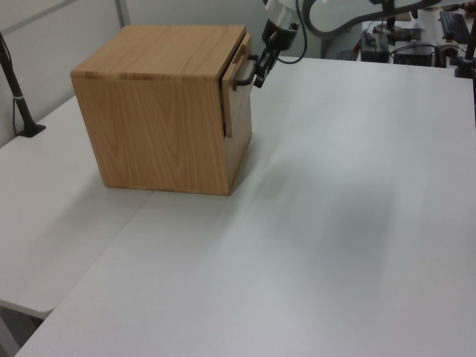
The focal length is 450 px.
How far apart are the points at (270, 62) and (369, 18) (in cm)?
28.7
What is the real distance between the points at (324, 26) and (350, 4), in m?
0.061
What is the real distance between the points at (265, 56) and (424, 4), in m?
0.365
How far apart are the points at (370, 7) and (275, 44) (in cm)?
25.5
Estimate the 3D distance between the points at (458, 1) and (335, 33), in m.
0.228
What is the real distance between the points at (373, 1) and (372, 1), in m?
0.002
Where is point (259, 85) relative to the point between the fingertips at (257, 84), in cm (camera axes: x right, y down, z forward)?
0.5, 0.5, -0.7
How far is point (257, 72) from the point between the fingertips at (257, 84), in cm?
5.8
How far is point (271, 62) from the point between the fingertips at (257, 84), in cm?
8.7
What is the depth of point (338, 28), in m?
0.881
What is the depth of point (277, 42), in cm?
103.7
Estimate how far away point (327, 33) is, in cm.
89.2
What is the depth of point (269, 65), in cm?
110.8
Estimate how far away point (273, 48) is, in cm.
105.0
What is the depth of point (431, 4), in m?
0.824
